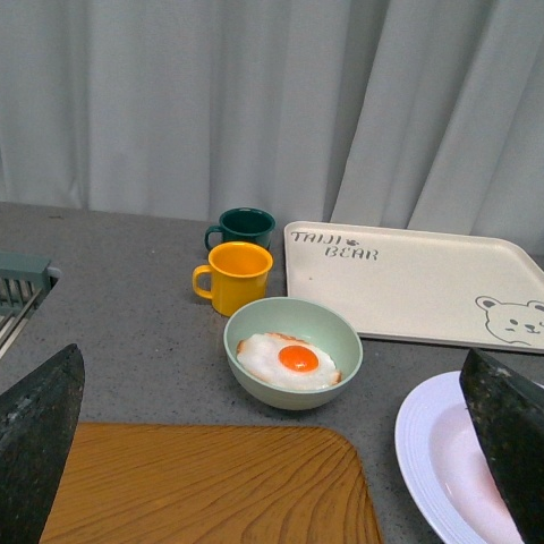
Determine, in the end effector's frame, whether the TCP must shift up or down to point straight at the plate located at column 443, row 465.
down
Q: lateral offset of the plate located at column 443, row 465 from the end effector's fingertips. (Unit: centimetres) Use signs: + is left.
-17.5
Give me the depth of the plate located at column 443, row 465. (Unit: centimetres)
38.3
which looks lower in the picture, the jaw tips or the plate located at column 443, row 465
the plate located at column 443, row 465
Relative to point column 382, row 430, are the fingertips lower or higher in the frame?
higher
